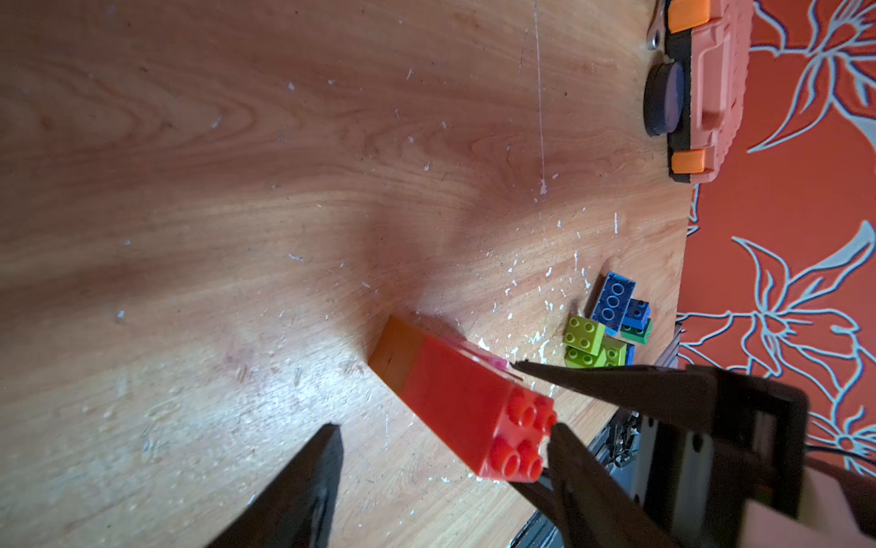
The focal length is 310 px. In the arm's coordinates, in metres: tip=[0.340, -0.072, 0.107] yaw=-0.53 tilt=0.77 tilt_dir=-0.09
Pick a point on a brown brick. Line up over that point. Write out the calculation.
Brown brick: pixel (396, 349)
Spot straight below the gripper: (330, 345)
Offset right in the image ≈ 0.030 m
Offset up in the image ≈ -0.006 m
Image right, in the arm's axes = (cos(yaw), sin(yaw)) = (cos(-0.53), sin(-0.53)) = (0.863, -0.506)
Image up, in the arm's axes = (-sin(yaw), cos(yaw)) = (0.506, 0.863)
Move = offset right × image right + offset up × image up = 0.030 × (0.863, -0.506) + (-0.006) × (0.506, 0.863) = (0.023, -0.020) m
Goal = tip + move = (0.340, -0.072) + (0.023, -0.020) = (0.363, -0.092) m
Distance to move = √(0.023² + (-0.020)²) = 0.030 m
Lined up to begin with (within 0.02 m)? 0.030 ≥ 0.02, so no
